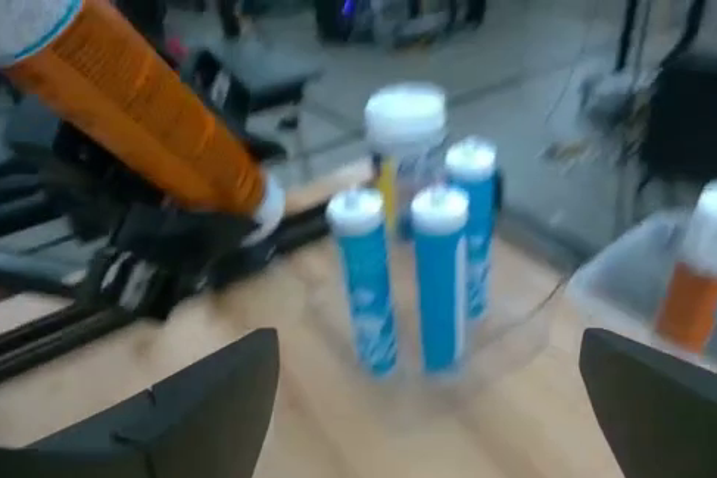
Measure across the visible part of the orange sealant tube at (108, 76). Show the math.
Physical size ≈ 5.0 cm
Edge pixels: (75, 123), (139, 35)
Apparent size = √((139 - 75)² + (123 - 35)²) = 109 px
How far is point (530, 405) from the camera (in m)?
0.497
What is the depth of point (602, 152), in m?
2.680
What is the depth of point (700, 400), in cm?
7.1
